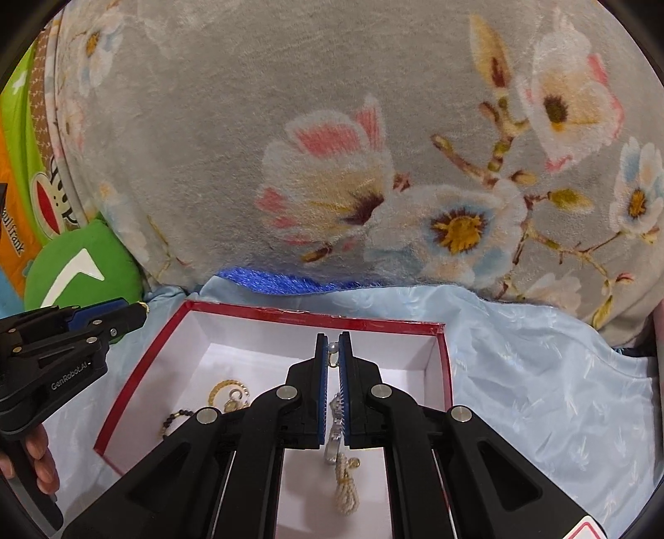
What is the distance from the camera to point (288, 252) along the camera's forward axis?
14.66 inches

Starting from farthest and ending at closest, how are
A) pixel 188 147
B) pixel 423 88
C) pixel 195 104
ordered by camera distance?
pixel 188 147, pixel 195 104, pixel 423 88

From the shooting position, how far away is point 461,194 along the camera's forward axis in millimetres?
250

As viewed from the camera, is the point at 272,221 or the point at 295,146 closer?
the point at 295,146

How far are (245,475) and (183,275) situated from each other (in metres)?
0.492

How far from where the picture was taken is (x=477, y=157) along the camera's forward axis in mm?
214

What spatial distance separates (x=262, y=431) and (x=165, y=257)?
0.488 meters

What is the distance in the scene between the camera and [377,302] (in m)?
0.336

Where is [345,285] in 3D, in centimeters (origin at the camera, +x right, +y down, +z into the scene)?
(1.9, 1.0, 39.7)

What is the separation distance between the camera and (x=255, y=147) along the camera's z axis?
10.14 inches

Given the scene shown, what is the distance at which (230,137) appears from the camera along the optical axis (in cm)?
25.1

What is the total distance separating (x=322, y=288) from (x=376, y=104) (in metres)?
0.274

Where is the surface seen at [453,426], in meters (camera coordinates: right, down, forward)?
(0.035, 0.043, 0.060)

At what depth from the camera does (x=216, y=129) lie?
9.65 inches

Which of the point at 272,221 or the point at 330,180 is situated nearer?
the point at 330,180

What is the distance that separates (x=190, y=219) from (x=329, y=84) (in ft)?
0.947

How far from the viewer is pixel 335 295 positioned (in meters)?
0.335

